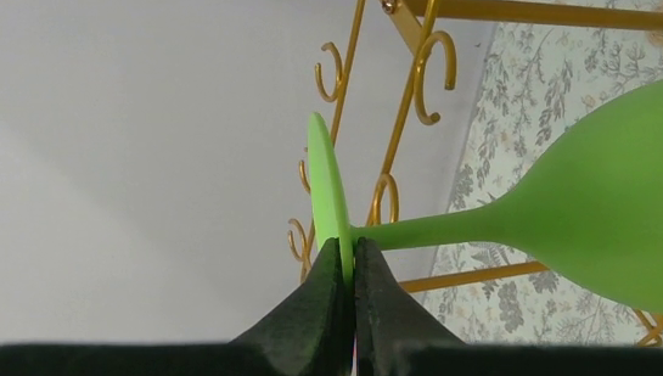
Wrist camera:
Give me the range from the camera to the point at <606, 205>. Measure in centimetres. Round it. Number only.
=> 14
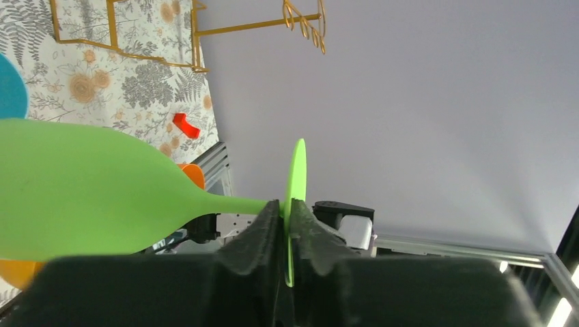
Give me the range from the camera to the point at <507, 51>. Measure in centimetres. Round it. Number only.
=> 63
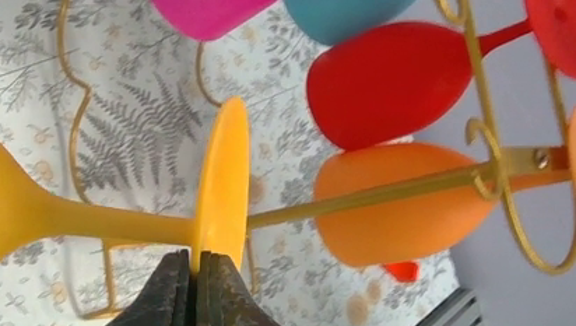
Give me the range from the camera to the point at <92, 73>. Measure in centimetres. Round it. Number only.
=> 51
